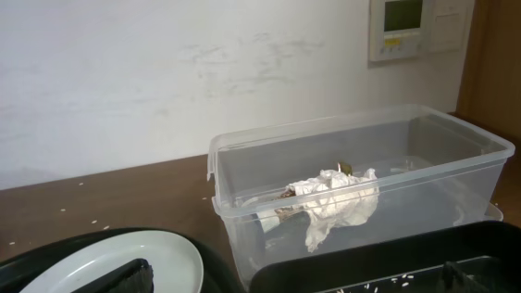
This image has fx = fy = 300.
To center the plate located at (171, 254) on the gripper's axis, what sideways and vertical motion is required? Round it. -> left 14 centimetres, then down 17 centimetres
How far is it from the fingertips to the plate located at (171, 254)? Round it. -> about 30 centimetres
